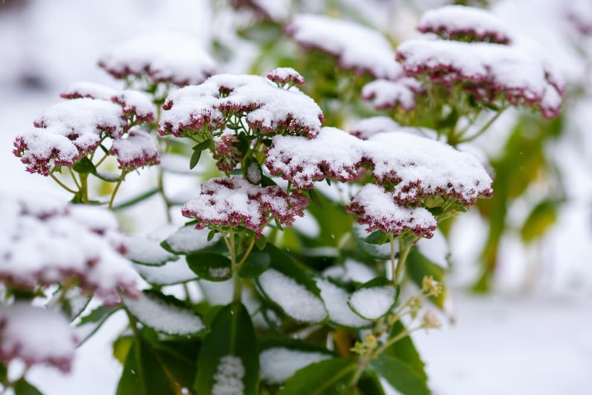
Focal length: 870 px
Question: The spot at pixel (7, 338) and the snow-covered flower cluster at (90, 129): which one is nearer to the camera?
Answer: The spot at pixel (7, 338), it seems.

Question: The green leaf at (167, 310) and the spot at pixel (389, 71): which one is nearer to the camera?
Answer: The green leaf at (167, 310), it seems.

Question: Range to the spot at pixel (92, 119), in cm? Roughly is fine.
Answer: Estimated at 54 cm.

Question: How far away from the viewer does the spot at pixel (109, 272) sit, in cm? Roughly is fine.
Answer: 43 cm from the camera.

